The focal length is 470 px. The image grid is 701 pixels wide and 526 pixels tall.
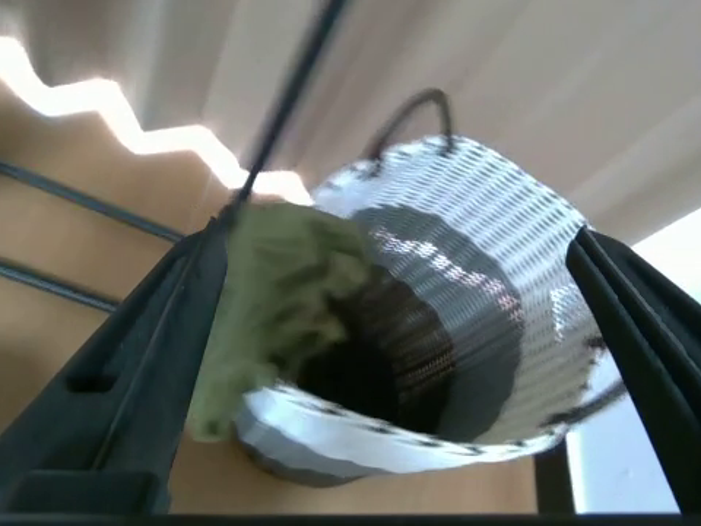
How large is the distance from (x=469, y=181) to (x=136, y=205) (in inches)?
20.80

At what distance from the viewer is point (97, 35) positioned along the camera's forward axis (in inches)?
28.16

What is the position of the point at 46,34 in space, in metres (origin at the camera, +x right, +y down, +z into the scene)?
(-0.450, -0.338, 0.707)

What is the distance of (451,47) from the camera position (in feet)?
2.23

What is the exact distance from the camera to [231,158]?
2.914 feet

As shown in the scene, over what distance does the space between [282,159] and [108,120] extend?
302mm

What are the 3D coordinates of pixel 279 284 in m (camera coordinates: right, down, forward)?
(-0.049, 0.015, 0.336)

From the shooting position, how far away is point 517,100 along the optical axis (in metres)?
0.74

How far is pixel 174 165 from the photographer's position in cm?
83.6

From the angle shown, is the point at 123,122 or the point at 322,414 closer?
the point at 322,414

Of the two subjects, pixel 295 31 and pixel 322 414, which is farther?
pixel 295 31

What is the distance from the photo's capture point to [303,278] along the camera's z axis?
348 mm

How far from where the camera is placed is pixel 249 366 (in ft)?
1.09

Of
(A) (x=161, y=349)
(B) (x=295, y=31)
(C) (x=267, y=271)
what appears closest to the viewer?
(A) (x=161, y=349)

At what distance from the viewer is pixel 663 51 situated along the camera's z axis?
2.131 ft

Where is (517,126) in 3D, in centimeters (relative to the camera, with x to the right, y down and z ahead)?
(28.2, -23.0, 78.8)

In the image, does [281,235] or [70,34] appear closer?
[281,235]

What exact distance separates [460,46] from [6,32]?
682 mm

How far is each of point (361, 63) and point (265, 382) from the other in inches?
21.55

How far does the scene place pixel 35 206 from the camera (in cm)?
70.6

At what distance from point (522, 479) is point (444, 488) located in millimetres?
193

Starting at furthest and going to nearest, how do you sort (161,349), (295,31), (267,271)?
(295,31) → (267,271) → (161,349)

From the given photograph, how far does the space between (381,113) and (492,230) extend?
0.27 m
